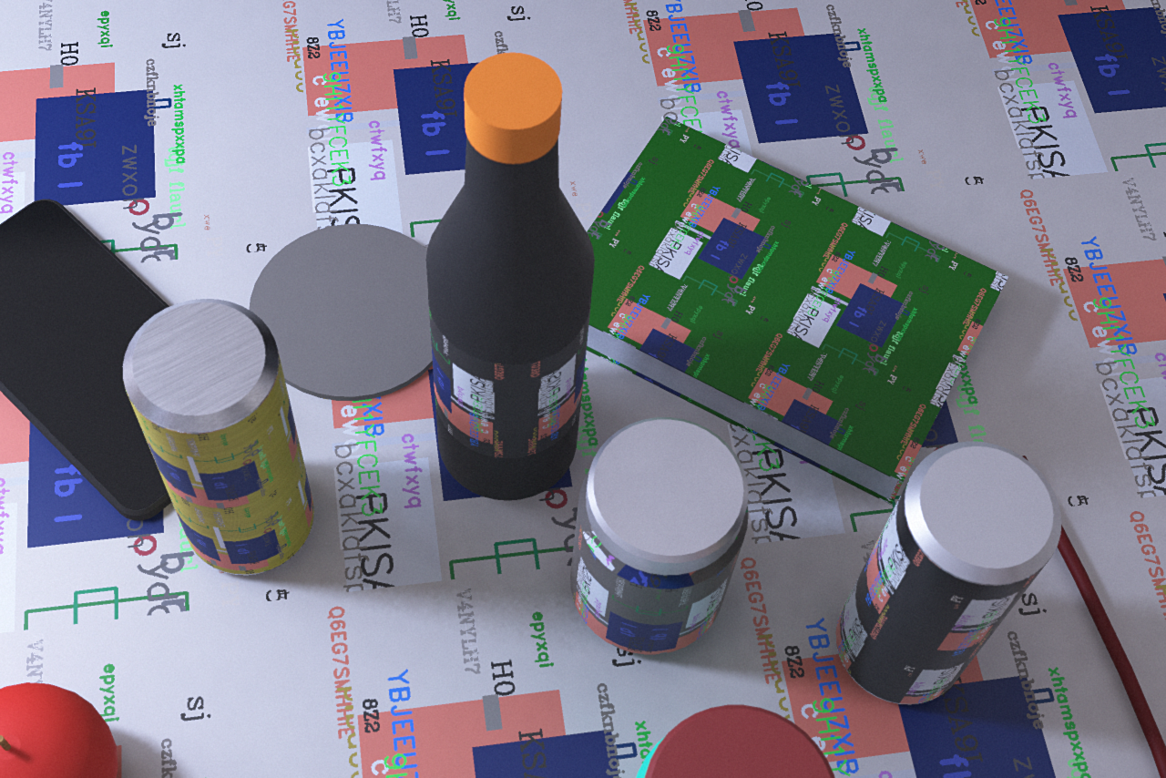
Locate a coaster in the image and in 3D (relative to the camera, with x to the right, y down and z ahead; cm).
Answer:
(348, 311), at (-10.4, -3.5, 71.4)

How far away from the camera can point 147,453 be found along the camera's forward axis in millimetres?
671

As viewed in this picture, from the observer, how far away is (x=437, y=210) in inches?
29.43

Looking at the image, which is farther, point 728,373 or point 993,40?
point 993,40

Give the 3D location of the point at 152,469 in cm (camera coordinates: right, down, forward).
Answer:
(-17.9, 3.4, 66.7)

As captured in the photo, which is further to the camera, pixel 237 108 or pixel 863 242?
pixel 237 108

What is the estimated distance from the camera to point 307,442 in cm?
68.6

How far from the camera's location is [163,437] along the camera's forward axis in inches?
21.67

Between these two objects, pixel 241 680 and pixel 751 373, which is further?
pixel 751 373

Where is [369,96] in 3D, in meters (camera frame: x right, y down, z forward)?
(-0.104, -0.142, 0.778)

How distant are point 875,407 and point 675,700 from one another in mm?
152

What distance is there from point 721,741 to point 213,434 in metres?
0.198

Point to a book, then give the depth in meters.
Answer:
[782,306], 0.704 meters

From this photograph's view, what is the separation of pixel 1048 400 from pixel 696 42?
251mm

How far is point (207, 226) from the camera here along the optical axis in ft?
2.419

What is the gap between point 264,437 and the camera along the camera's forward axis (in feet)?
1.858

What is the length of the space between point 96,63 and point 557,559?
0.342 metres

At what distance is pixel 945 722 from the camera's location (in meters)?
0.639

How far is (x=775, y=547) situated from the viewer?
67.3 cm
